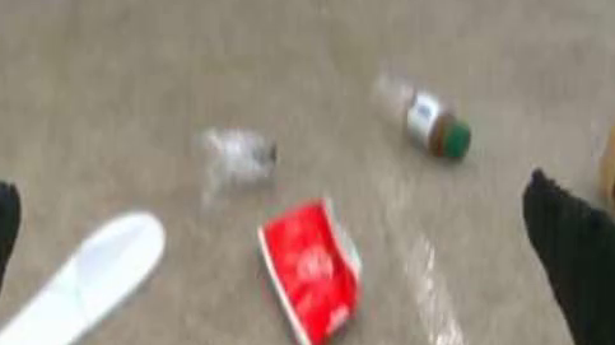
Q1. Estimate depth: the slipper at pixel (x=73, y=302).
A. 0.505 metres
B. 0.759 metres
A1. B

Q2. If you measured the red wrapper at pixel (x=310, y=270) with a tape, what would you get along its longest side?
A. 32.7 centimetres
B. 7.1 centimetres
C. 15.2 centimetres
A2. C

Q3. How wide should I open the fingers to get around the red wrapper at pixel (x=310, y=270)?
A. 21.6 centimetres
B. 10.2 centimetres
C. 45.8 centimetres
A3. B

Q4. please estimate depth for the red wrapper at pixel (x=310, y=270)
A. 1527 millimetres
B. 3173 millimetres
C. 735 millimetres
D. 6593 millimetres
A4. C

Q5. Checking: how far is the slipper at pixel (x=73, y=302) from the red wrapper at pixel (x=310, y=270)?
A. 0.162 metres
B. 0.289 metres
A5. B

